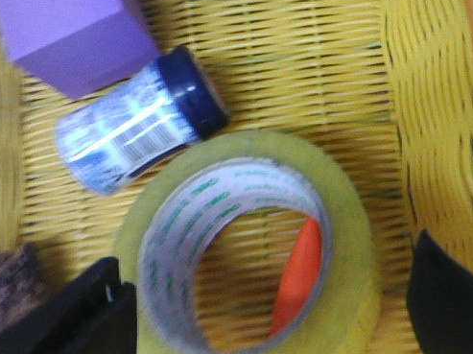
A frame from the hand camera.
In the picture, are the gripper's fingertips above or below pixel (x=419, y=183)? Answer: Below.
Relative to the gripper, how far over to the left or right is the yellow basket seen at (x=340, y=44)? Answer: 1.6 inches right.
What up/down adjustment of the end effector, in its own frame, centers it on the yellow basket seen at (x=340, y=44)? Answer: 1.5 inches up.
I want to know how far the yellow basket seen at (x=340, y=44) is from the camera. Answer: Roughly 10.6 inches.
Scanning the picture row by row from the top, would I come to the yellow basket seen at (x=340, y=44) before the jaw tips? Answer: Yes.
